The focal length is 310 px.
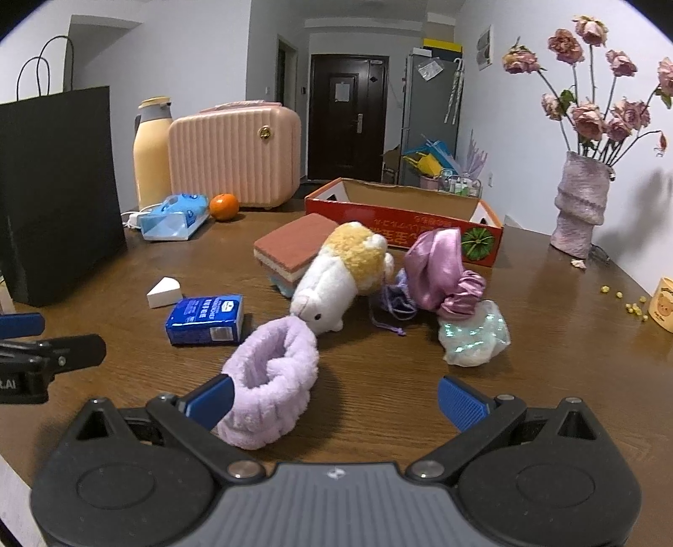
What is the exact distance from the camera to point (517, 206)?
1.373m

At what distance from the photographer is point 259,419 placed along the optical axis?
175mm

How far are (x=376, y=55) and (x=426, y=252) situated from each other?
4996mm

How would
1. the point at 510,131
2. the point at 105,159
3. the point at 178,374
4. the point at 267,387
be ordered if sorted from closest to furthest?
1. the point at 267,387
2. the point at 178,374
3. the point at 105,159
4. the point at 510,131

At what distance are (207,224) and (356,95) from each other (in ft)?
15.107

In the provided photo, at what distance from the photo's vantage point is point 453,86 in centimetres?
237.1

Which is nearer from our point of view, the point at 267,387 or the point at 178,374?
the point at 267,387

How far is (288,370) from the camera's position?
19.4 centimetres

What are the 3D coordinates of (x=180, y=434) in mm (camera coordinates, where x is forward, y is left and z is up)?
(65, 39, -32)

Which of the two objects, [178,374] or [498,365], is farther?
[498,365]

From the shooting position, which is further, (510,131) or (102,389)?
(510,131)

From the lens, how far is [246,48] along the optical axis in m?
2.032

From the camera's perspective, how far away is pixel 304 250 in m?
0.342

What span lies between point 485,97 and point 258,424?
8.254ft

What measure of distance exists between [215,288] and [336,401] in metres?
0.234

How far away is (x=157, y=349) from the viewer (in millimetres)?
278

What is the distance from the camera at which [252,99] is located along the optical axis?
96.64 inches

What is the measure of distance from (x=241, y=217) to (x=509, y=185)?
150.2 centimetres

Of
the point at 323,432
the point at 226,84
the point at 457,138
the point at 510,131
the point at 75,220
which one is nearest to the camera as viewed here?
the point at 323,432

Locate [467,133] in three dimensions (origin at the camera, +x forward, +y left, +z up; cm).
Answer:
(230.7, -114.6, 150.7)

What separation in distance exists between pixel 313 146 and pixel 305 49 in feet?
5.427

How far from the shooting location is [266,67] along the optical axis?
2.533 m

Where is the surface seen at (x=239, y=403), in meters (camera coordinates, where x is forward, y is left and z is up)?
(0.172, 0.058, -0.059)
